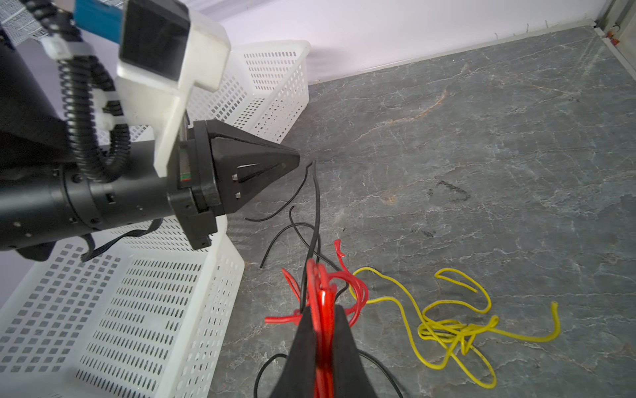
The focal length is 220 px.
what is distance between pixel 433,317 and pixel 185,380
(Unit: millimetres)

256mm

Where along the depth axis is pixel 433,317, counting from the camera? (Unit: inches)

9.3in

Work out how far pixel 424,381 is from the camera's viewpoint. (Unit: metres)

0.213m

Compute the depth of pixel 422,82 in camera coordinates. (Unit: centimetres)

41.7cm

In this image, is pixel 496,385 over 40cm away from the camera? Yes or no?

no

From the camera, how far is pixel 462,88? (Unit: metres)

0.380m

